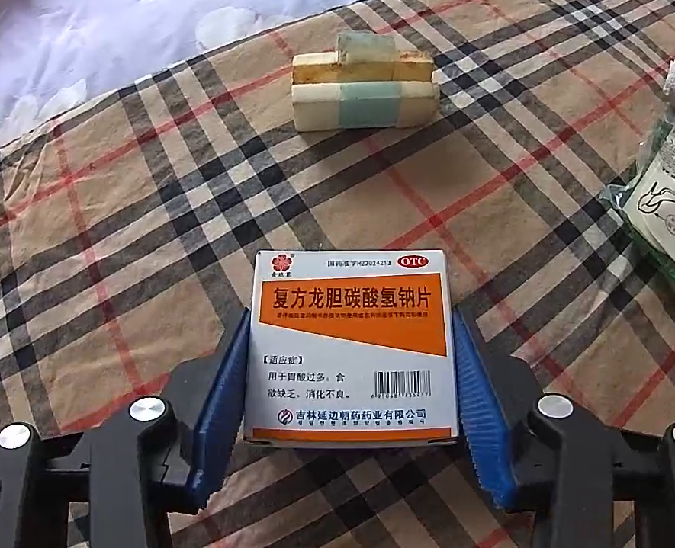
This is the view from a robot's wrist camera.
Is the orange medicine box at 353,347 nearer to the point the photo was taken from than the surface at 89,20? Yes
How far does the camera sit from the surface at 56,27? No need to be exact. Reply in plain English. From the lens, the surface at 56,27 is about 21 in away.
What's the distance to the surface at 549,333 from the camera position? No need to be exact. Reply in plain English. From where the picture was taken, the surface at 549,333 is about 5 in away.
